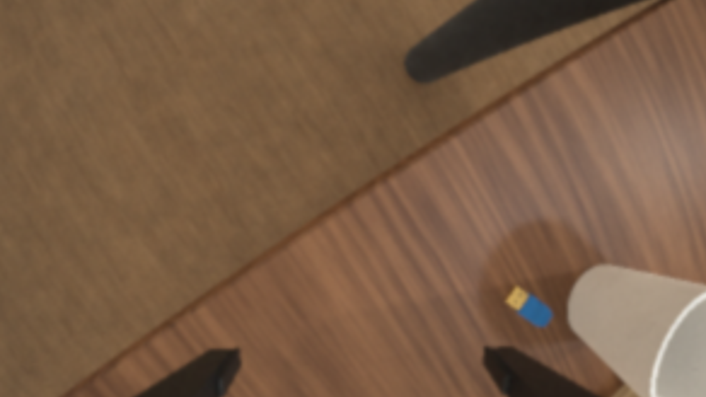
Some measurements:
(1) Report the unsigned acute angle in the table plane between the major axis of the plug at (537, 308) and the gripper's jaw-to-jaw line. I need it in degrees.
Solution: 35
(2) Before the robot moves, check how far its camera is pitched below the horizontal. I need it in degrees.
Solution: 80
